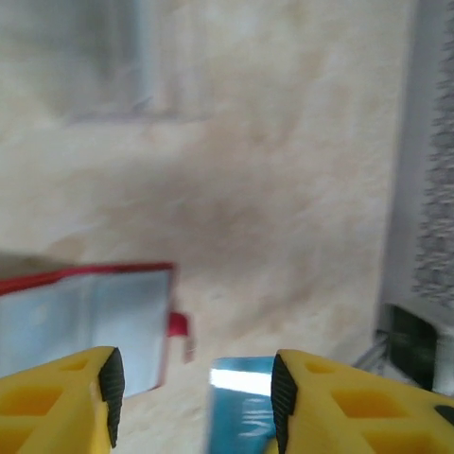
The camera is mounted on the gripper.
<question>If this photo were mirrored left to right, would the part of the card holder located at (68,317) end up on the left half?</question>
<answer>No.</answer>
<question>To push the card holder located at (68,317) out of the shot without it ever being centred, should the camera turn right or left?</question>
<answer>Right.</answer>
